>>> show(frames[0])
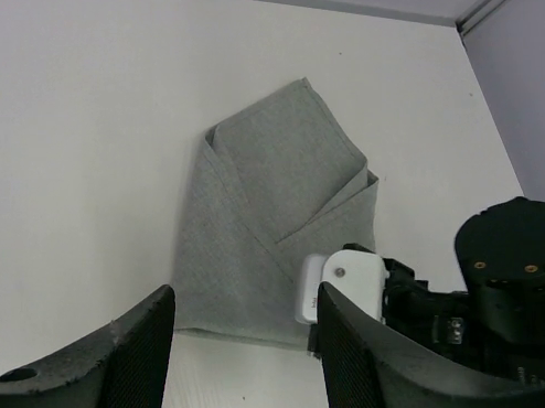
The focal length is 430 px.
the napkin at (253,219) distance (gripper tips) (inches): 13.3
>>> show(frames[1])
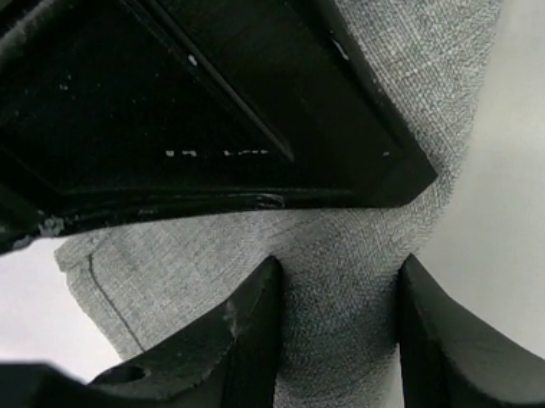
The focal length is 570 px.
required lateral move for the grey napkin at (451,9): right
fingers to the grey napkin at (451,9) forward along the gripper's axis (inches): 1.2
